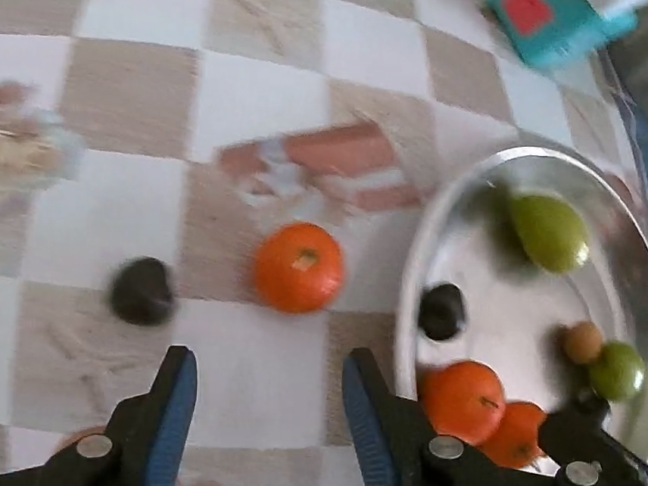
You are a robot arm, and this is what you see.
> If the wrist rolled 180 degrees so the camera is upside down, would the large orange at column 300, row 262 show up to the left or right of the dark fruit at column 141, row 292?
left
> Suppose the dark fruit at column 141, row 292 and the large orange at column 300, row 262 swapped positions. From the camera's view, which side of the large orange at column 300, row 262 would the dark fruit at column 141, row 292 sit on, right or left?
right
